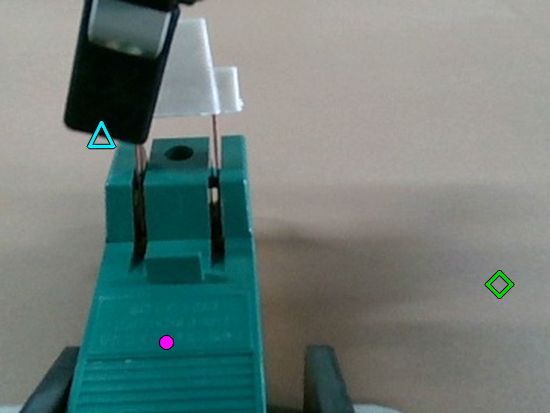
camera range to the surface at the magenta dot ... 14 cm
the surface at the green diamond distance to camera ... 20 cm
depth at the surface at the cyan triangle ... 15 cm
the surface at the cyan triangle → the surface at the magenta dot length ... 5 cm
